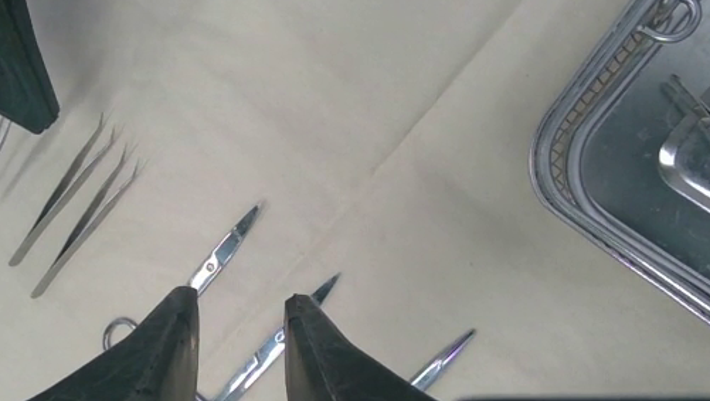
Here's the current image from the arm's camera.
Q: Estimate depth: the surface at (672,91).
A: 27.8 cm
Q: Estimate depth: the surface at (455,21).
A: 30.0 cm
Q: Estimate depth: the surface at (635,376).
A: 28.4 cm
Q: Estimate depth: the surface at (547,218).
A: 29.2 cm
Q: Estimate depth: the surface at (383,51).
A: 30.8 cm
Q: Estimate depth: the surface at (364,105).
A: 30.9 cm
